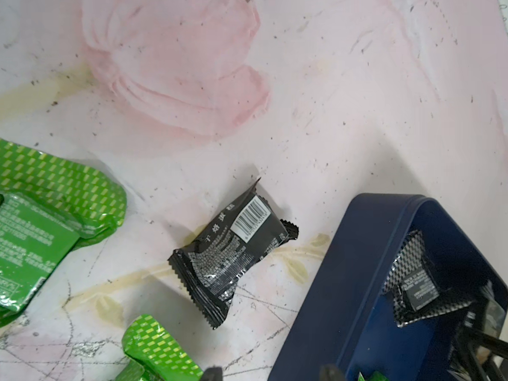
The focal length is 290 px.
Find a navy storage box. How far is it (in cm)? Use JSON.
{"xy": [344, 331], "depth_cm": 18.8}
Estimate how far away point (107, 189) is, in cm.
14.9
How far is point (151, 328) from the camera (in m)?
0.154
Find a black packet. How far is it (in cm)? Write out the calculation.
Pixel: (244, 232)
Opposite edges: (189, 294), (276, 217)
Apparent span = sqrt((276 - 189)**2 + (294 - 217)**2) = 116 px
True span ~ 6.8 cm
Distance = focal length * true span / apparent span = 290 * 6.8 / 116 = 17.0 cm
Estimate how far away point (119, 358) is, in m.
0.168
